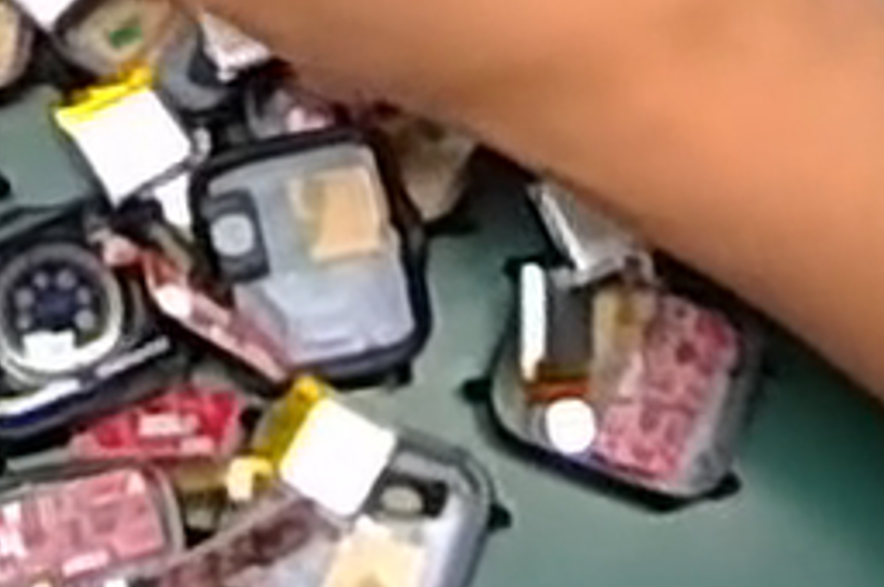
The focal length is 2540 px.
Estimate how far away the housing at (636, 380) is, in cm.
44.4
